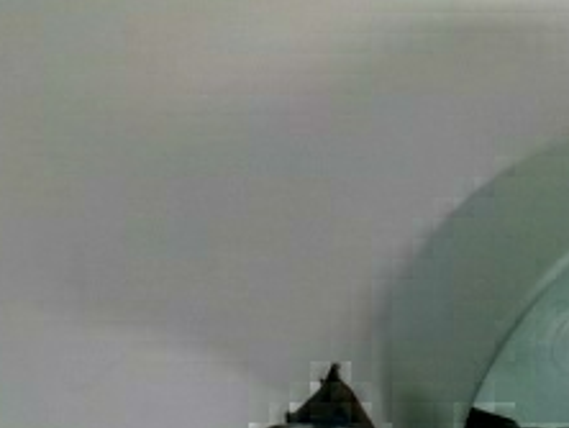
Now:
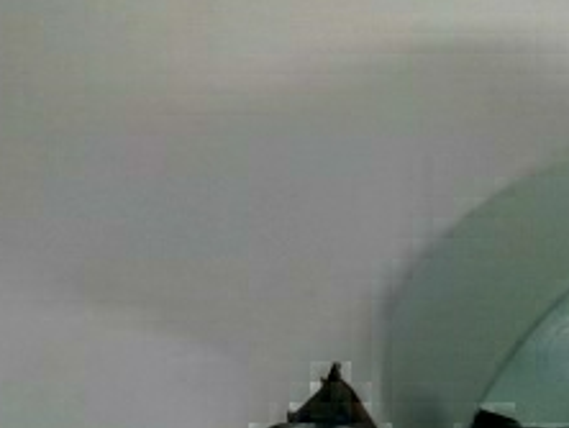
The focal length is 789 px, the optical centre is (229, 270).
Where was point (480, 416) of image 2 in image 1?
on the gripper
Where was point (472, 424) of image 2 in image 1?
on the gripper
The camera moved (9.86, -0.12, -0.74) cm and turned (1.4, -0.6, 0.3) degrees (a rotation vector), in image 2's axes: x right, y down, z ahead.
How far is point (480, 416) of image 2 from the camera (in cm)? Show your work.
Same point in image 1: it moves with the camera, so can't triangulate
Depth by eye ≈ 14.6 cm
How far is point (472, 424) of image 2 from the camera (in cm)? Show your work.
Same point in image 1: it moves with the camera, so can't triangulate
Depth by eye ≈ 14.4 cm
